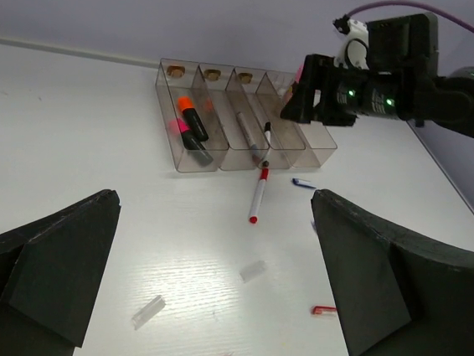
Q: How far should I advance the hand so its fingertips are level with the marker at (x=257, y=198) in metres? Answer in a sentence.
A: The marker at (x=257, y=198) is 0.22 m ahead.
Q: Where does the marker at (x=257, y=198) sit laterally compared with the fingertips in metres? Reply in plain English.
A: 0.06 m to the right to line up with the marker at (x=257, y=198).
